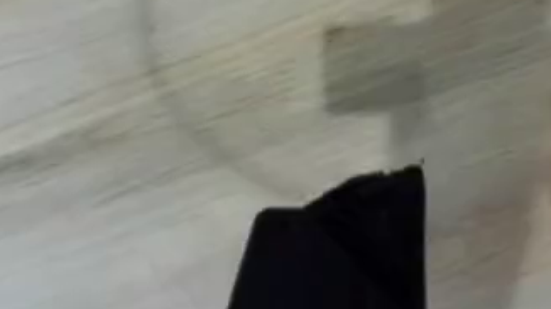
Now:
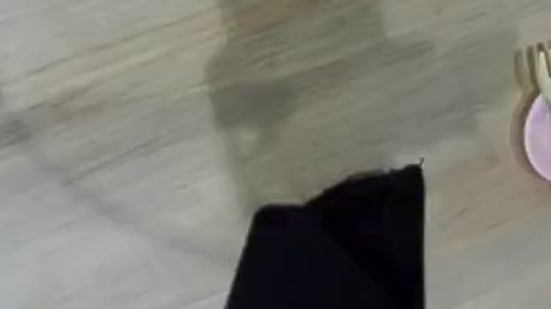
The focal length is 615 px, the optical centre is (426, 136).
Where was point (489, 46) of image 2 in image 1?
[522, 84]
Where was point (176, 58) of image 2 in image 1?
[191, 92]
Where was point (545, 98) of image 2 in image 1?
out of view
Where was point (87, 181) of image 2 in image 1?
[111, 206]
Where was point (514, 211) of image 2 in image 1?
[548, 261]
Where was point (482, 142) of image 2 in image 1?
[512, 186]
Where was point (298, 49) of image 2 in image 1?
[312, 85]
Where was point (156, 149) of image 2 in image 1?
[173, 179]
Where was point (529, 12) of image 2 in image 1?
out of view
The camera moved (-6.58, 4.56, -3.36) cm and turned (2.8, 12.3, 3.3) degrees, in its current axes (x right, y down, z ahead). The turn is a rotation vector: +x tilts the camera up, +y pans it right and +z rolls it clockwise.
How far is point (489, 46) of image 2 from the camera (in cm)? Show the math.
Same point in image 1: (522, 84)
Lens distortion: small
Without the rotation = (522, 84) rotated by (-2.8, -12.3, -3.3) degrees = (387, 113)
Parallax in x = 387 − 489 = -102 px
Pixels from centre = 387 − 426 = -39 px
Depth = (focal length × move right − pixels from centre × move ahead) / parallax = (615 × (-6.58) − (-39) × (-3.36)) / (-102) = (-4046.7 − 131.04) / (-102) = -4177.74 / (-102) = 41.0 cm
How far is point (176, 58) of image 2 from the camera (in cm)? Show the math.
Same point in image 1: (191, 92)
Lens distortion: small
Without the rotation = (191, 92) rotated by (-2.8, -12.3, -3.3) degrees = (22, 138)
Parallax in x = 22 − 176 = -154 px
Pixels from centre = 22 − 426 = -404 px
Depth = (focal length × move right − pixels from centre × move ahead) / parallax = (615 × (-6.58) − (-404) × (-3.36)) / (-154) = (-4046.7 − 1357.44) / (-154) = -5404.14 / (-154) = 35.1 cm
